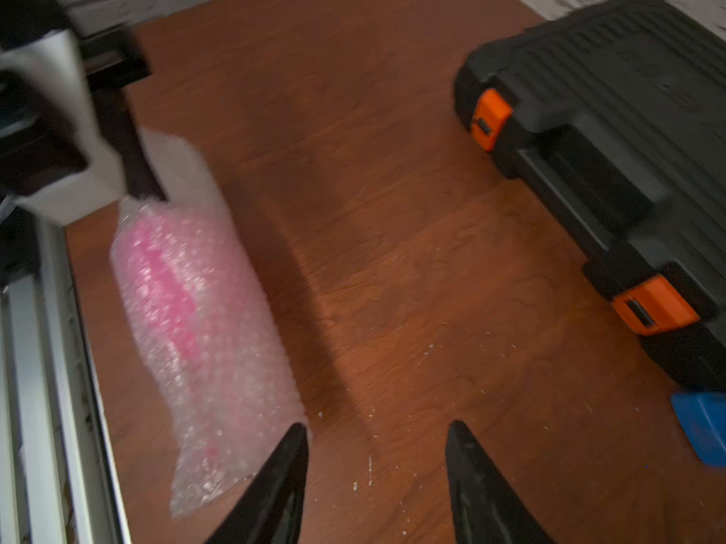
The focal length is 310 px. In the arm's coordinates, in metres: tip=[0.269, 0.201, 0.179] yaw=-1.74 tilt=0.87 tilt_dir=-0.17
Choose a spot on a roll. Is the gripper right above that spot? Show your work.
Roll: pixel (203, 319)
Going straight down, the gripper lands at: (380, 421)
Error right in the image ≈ -0.113 m
Error up in the image ≈ 0.056 m
Image right, in the arm's axes = (cos(yaw), sin(yaw)) = (cos(-1.74), sin(-1.74)) = (-0.168, -0.986)
Image up, in the arm's axes = (-sin(yaw), cos(yaw)) = (0.986, -0.168)
Move = error right × image right + error up × image up = -0.113 × (-0.168, -0.986) + 0.056 × (0.986, -0.168) = (0.074, 0.102) m
New position = tip + move = (0.269, 0.201) + (0.074, 0.102) = (0.343, 0.303) m
Length of the move = √(0.074² + 0.102²) = 0.126 m
Lined up (within 0.02 m)? 0.126 ≥ 0.02, so no
